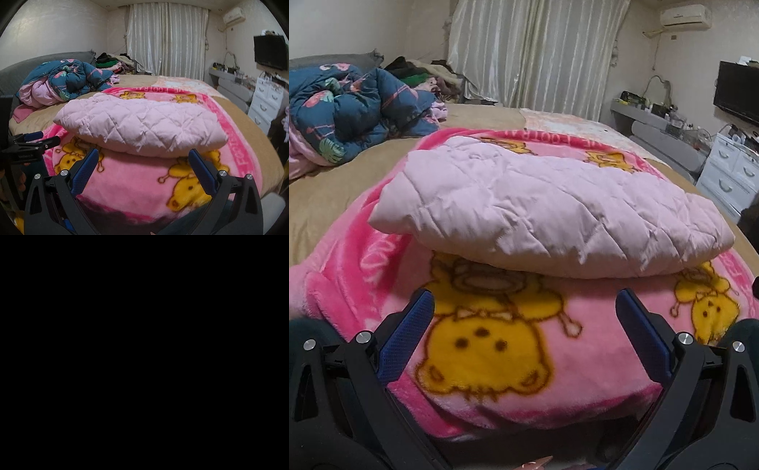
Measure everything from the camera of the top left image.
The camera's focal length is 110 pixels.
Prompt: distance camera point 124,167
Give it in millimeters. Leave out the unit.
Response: 302

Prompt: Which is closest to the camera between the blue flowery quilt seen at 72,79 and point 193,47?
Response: blue flowery quilt seen at 72,79

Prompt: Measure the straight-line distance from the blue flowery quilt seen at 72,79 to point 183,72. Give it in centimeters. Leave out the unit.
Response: 262.2

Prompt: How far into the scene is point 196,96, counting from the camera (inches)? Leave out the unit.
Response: 29.9

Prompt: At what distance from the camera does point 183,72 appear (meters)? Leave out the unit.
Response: 2.598

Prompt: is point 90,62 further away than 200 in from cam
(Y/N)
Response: N

